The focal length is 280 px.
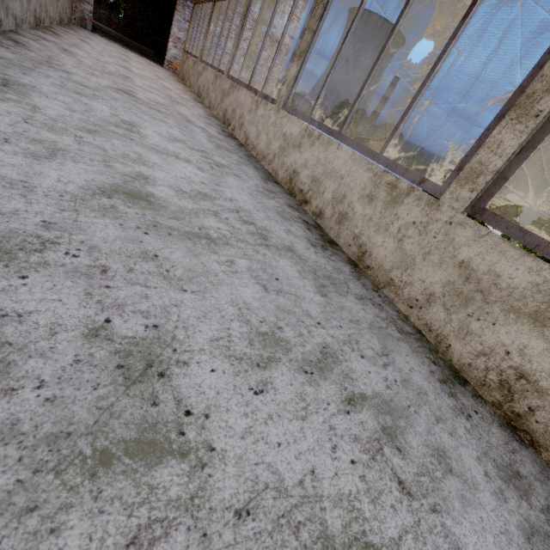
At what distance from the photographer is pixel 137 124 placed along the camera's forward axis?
308 cm

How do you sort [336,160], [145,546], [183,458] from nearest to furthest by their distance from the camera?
[145,546], [183,458], [336,160]

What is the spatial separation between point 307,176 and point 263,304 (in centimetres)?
240

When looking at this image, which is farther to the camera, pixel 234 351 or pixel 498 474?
pixel 498 474

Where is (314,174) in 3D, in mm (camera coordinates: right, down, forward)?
(473, -1195, 3254)

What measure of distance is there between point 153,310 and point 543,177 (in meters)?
91.7

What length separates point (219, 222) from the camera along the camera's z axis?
2016 millimetres

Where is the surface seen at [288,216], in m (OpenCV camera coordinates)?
(0.14, -0.61, 2.84)

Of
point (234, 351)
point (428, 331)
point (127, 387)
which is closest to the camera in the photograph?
point (127, 387)

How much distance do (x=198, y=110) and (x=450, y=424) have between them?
676 centimetres

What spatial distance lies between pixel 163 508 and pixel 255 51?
1477cm

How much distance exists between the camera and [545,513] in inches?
45.7

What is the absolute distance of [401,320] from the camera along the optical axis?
80.3 inches

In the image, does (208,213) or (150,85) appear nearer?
(208,213)

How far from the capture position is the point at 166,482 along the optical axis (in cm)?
69

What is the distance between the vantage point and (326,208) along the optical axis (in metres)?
3.02

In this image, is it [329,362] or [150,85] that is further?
[150,85]

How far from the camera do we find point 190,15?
10.1m

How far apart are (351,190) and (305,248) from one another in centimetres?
91

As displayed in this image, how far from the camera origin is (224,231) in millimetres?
1932

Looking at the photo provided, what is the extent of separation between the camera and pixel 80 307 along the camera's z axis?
3.19ft

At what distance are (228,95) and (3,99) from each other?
478 centimetres

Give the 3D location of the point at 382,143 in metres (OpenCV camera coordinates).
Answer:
(13.20, -16.04, 33.66)
